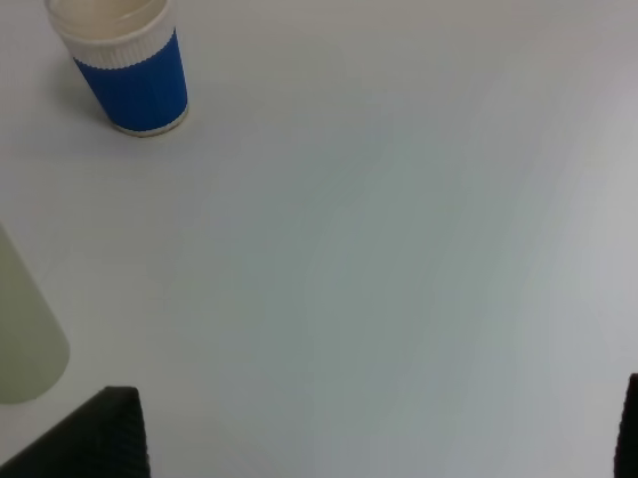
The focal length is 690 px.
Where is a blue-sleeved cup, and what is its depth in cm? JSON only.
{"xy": [120, 40], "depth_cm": 41.1}
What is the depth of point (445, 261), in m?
0.419
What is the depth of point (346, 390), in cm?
37.0
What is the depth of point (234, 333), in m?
0.394
